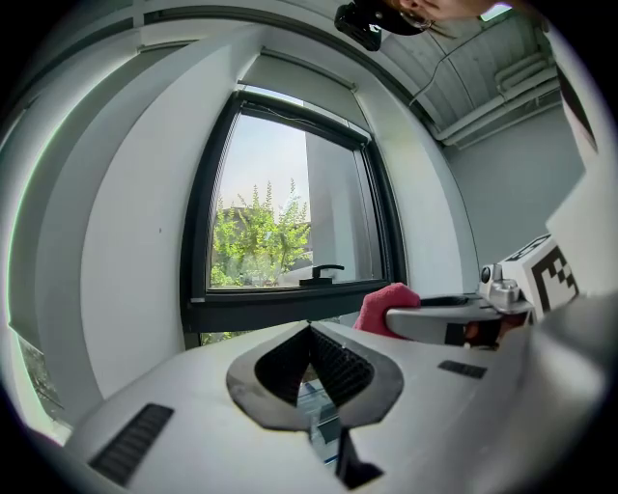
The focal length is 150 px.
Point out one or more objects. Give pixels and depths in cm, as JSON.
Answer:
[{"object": "cloth", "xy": [381, 303], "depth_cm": 13.2}]

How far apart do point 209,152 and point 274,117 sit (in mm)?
418

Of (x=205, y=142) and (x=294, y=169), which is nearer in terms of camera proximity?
(x=205, y=142)

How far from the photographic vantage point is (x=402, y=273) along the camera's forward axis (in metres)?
0.552

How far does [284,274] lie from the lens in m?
0.497

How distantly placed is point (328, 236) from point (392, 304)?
0.502 meters

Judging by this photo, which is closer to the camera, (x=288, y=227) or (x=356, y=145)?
(x=288, y=227)

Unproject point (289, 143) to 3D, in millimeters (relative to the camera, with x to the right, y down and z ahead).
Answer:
(-83, -502, 601)

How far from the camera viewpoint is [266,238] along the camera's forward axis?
1.614 feet

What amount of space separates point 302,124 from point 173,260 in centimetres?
74.4

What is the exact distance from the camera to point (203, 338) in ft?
1.104

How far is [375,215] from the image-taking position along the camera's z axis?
0.639 m

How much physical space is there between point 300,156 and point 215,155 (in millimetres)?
397

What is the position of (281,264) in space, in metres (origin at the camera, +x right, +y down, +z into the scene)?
(-0.088, 0.058, 0.500)

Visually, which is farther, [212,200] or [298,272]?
[298,272]

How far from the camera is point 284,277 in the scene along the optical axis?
49.4 cm

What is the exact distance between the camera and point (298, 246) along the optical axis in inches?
21.42

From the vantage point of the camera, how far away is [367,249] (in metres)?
0.682
